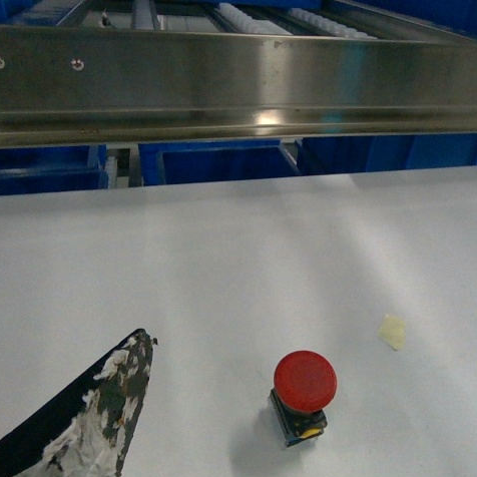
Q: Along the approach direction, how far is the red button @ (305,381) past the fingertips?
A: Looks like 3.7 inches.
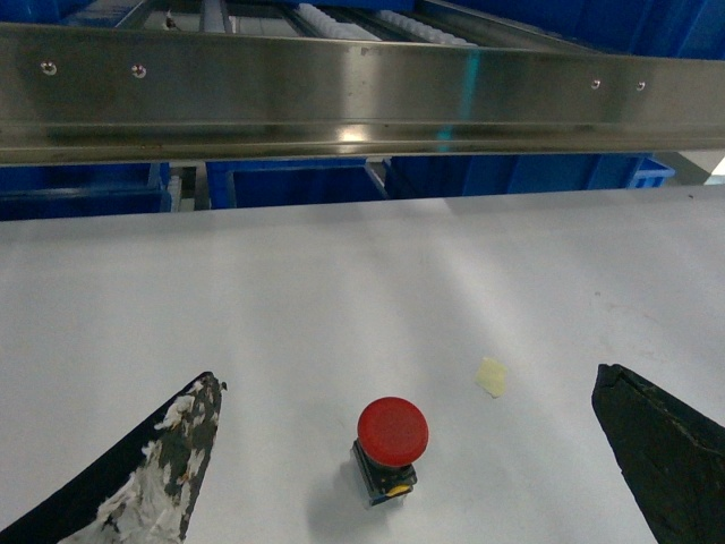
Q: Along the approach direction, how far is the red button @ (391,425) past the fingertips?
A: Looks like 3.8 inches.
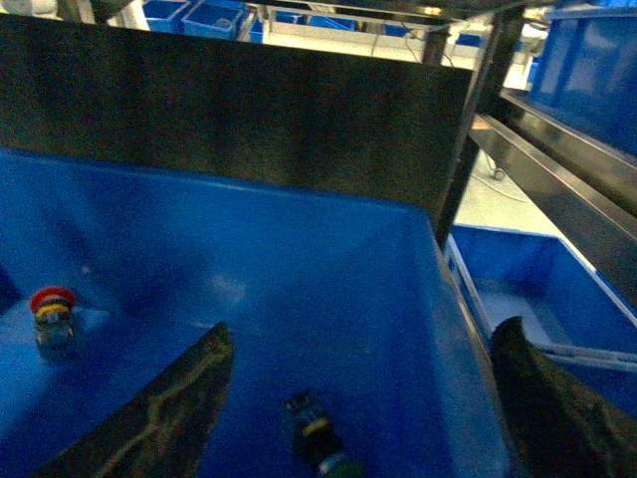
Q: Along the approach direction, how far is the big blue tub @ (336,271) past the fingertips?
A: Looks like 8.5 inches.
